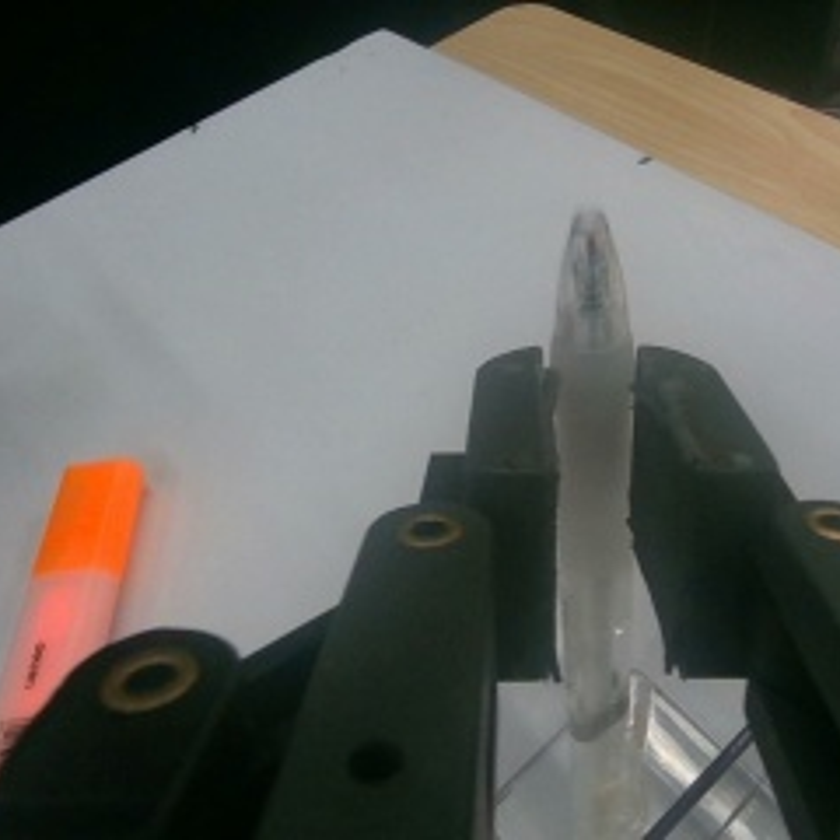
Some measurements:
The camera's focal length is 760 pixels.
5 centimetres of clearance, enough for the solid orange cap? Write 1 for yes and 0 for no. 1
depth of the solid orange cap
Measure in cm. 23.6 centimetres
